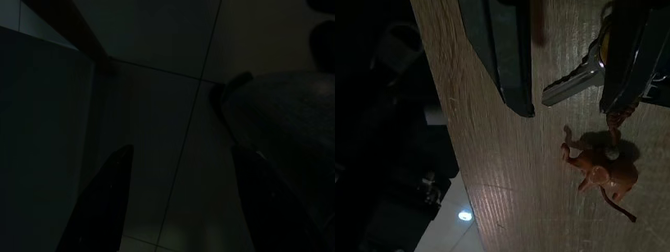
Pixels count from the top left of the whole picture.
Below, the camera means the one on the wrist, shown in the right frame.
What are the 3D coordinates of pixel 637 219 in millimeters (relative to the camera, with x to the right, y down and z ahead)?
(81, 56, 184)

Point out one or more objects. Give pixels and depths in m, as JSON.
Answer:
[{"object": "charm", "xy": [600, 169], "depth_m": 0.148}, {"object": "small silver key", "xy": [572, 84], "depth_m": 0.135}]

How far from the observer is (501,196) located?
0.665 feet

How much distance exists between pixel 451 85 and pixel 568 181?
0.08 m

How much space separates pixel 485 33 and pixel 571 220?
158 mm

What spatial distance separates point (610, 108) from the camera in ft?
0.33

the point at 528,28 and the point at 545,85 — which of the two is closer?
the point at 528,28

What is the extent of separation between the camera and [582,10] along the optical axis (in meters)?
0.11

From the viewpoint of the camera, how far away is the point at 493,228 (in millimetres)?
231

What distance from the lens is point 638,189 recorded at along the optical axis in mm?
167

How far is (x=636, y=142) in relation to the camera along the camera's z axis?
0.481 ft

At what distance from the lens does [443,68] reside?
147 millimetres

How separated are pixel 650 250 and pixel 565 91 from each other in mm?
138

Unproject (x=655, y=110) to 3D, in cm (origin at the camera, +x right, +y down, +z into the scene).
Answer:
(6.5, -0.7, 13.2)

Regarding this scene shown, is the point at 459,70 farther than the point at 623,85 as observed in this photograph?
Yes

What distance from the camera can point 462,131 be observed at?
17.2 cm

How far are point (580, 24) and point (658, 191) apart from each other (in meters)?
0.10

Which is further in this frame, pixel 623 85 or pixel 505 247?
pixel 505 247
